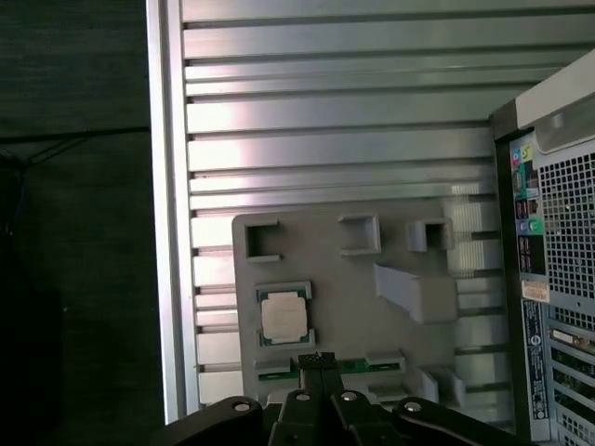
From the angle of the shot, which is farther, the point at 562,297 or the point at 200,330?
the point at 200,330

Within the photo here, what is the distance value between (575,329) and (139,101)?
4.307 feet

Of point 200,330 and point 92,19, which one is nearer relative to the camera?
point 200,330

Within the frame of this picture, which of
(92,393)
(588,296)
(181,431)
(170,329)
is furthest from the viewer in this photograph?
(92,393)

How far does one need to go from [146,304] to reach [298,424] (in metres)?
1.243

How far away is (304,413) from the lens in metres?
0.099

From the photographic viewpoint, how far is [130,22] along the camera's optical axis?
4.122ft

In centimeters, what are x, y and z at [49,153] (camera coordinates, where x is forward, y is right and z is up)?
(113.3, -76.3, 22.7)

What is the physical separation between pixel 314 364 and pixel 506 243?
0.302m

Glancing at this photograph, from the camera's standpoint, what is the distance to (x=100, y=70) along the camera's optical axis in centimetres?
125.0

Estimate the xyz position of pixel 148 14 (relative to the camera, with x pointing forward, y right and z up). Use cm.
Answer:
(38.8, -15.7, 22.6)

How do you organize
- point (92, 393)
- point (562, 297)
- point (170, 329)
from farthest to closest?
point (92, 393), point (170, 329), point (562, 297)

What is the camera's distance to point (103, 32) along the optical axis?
1254 mm

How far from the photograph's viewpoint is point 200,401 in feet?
1.237

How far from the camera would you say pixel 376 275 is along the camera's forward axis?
0.376 m

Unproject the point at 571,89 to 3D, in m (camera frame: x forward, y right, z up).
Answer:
(0.270, 0.204, 0.102)

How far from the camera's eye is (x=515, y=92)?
39.1 cm

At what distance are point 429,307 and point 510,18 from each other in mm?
350

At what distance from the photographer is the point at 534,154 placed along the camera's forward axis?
0.337 metres

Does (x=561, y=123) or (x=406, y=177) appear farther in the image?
(x=406, y=177)

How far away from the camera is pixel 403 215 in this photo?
1.250 ft

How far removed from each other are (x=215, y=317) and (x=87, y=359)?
3.516 feet

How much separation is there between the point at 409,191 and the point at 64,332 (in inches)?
49.60
